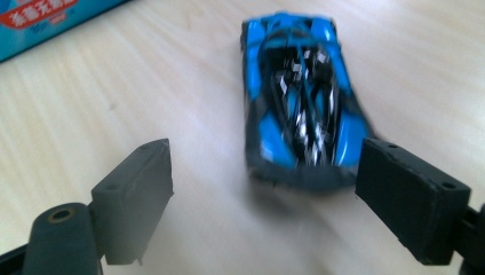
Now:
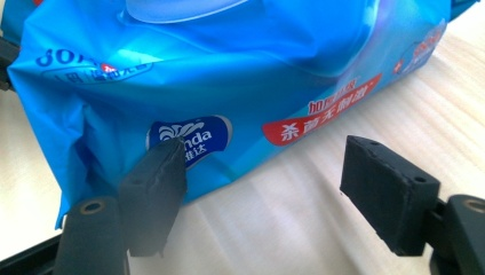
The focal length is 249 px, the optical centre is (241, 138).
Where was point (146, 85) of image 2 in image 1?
out of view
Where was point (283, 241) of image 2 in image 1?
[191, 22]
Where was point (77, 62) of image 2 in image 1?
out of view
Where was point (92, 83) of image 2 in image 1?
out of view
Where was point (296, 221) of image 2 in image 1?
[197, 16]
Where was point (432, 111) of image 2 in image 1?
out of view
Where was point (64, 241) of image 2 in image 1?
on the gripper
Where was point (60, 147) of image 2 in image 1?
out of view
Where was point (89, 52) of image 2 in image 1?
out of view
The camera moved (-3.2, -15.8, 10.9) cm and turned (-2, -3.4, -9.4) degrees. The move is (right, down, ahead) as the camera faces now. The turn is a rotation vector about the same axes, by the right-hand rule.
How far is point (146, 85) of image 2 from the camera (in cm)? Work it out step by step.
In image 1: out of view, so can't triangulate
Estimated depth ~ 6.7 cm
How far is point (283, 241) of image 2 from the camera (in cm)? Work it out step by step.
In image 1: (191, 22)
Lens distortion: small
With the camera's turn undone = (191, 22) rotated by (2, 3.4, 9.4) degrees = (226, 7)
Shift in y = 7 - 241 = -234 px
Pixels from centre = 7 - 138 = -131 px
Depth = (focal length * move down - pixels from centre * move ahead) / shift = (249 * (-15.8) - (-131) * 10.9) / (-234) = (-3934.2 - (-1427.9)) / (-234) = -2506.3 / (-234) = 10.7 cm
